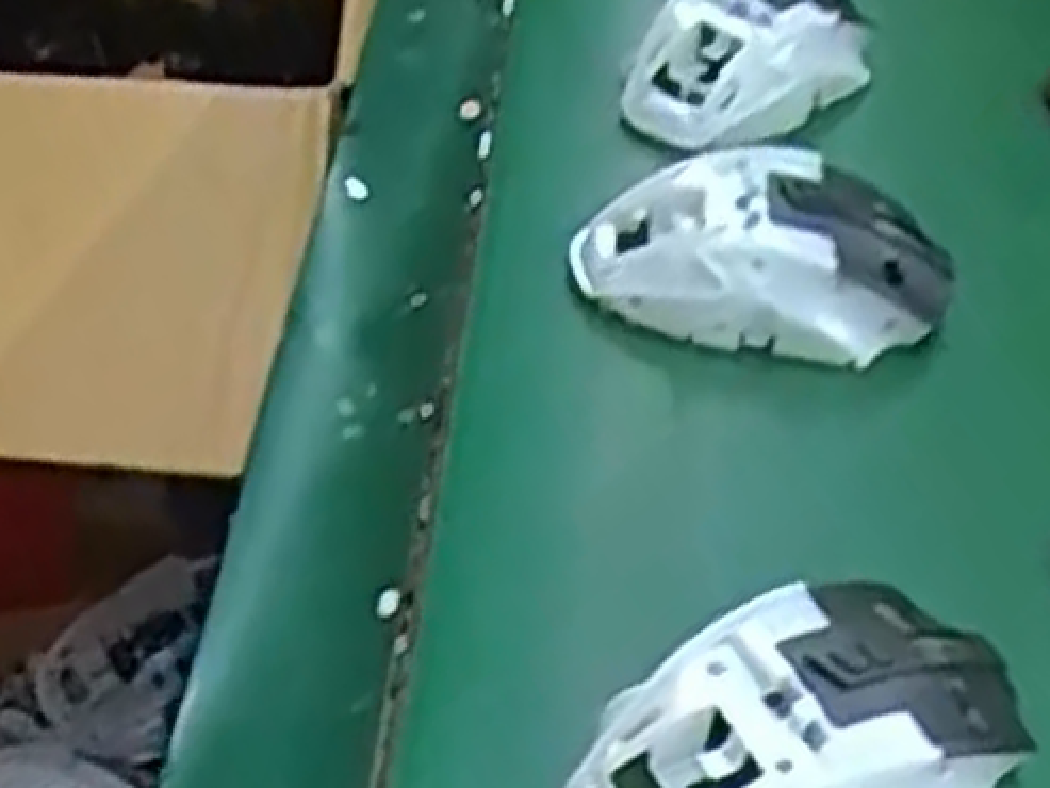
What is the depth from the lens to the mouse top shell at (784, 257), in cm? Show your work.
Edges: (572, 235), (954, 284)
True span parallel to the image plane: about 12.4 cm
Span in the image = sqrt((954 - 572)^2 + (284 - 235)^2) = 385 px
Focal length: about 1680 px
Distance = focal length * true span / span in the image = 1680 * 12.4 / 385 = 54.1 cm
